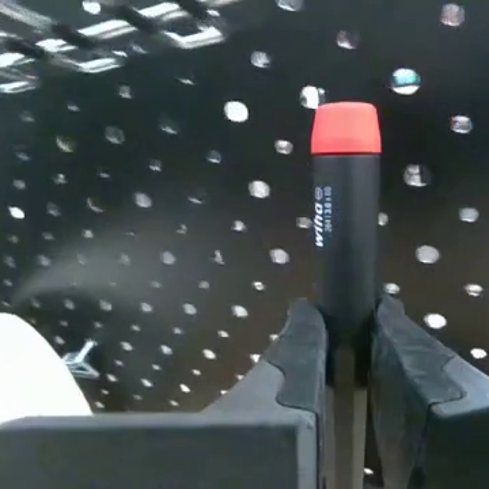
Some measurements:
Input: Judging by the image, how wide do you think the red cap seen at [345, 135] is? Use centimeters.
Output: 1.4 centimeters.
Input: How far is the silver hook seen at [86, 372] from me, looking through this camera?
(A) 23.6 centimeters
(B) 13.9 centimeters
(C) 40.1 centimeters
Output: (A)
